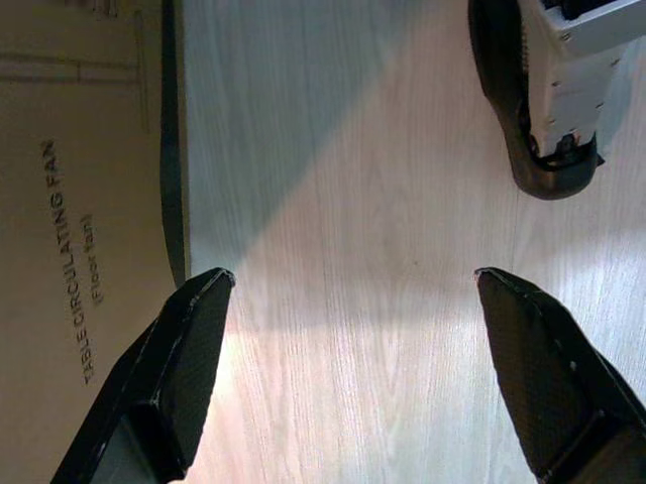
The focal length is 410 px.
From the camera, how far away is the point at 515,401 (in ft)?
0.293

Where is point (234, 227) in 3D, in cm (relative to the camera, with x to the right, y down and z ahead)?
(-9.6, -1.6, 43.2)

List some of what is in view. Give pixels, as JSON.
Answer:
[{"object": "cardboard box", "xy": [71, 252]}]

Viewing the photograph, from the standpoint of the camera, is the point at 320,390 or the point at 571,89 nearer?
the point at 571,89

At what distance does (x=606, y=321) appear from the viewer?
0.443 meters

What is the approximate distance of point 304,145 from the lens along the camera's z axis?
39.2 cm

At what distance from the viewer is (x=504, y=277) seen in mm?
98

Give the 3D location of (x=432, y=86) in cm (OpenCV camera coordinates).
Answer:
(9.5, -14.1, 36.8)

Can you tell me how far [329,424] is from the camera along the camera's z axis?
0.539 m

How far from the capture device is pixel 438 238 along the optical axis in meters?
0.425

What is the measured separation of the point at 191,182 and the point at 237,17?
6.22 inches

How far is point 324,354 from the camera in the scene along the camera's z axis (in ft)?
1.624

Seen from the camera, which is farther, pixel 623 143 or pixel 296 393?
pixel 296 393

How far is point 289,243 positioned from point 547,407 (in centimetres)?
37.0

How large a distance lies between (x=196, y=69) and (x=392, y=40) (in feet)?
0.582

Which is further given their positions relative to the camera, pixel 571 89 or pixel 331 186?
pixel 331 186

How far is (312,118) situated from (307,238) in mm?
123

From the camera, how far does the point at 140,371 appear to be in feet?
0.229
